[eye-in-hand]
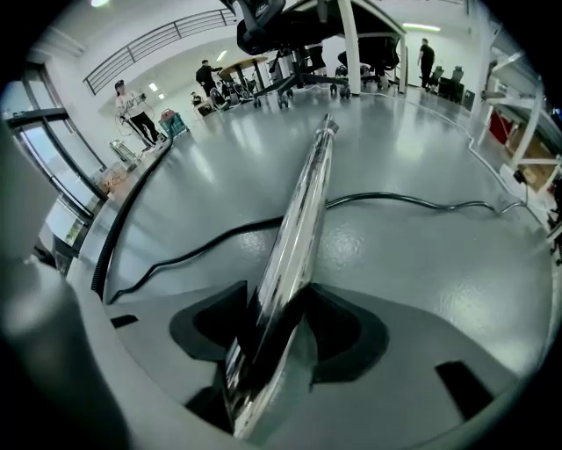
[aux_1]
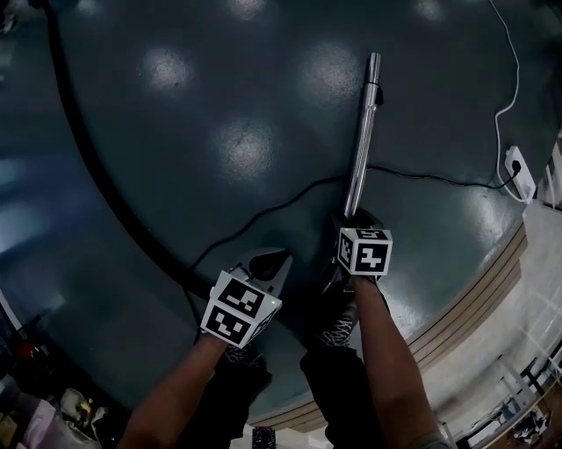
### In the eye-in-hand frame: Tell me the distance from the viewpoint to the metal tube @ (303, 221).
10.6 centimetres.

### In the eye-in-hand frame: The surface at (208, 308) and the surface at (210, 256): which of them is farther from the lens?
The surface at (210, 256).

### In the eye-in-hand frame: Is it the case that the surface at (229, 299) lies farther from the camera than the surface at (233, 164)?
No.

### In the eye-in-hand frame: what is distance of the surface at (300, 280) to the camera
8.8 centimetres.

